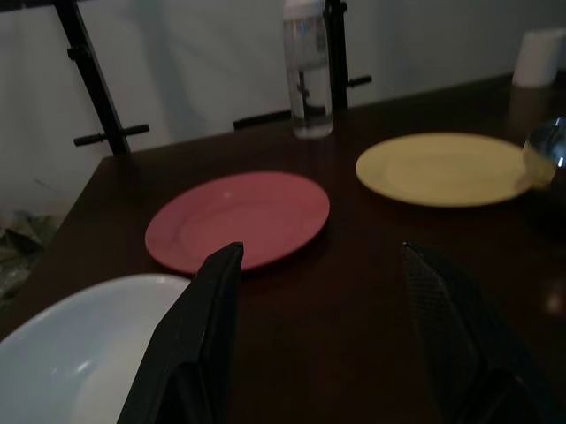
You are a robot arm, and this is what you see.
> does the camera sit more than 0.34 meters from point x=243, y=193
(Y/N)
Y
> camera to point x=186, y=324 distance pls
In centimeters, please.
approx. 7.2 centimeters
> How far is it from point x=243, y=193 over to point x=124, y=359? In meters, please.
approx. 0.259 meters
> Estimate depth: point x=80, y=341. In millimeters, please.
approx. 246 millimeters
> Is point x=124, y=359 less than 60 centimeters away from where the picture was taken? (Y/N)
Y
